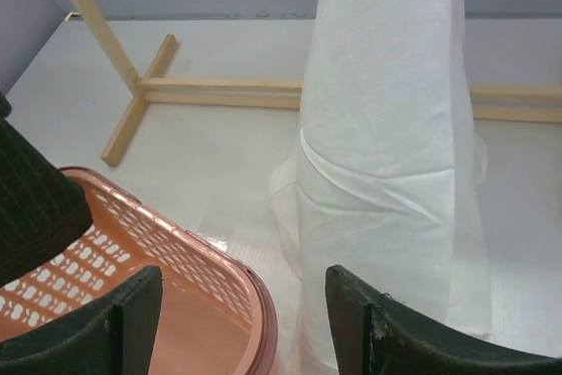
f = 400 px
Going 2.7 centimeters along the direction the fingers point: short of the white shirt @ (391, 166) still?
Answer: Yes.
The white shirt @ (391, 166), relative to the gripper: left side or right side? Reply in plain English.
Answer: Relative to the gripper, the white shirt @ (391, 166) is on the right.
